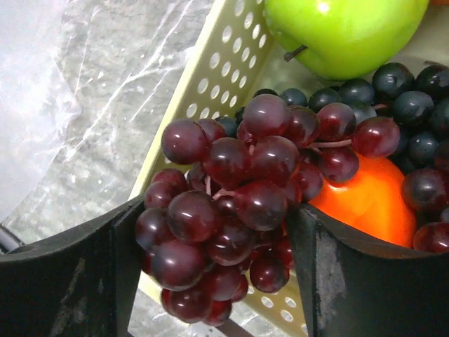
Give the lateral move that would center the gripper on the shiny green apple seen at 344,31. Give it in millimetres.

About 56mm right.

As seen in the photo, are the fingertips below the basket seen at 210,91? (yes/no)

Yes.

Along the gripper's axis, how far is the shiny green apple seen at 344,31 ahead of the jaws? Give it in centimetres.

Roughly 4.8cm ahead of the tips.

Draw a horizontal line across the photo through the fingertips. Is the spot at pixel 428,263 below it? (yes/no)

Yes.

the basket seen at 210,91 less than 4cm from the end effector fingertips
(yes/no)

No.

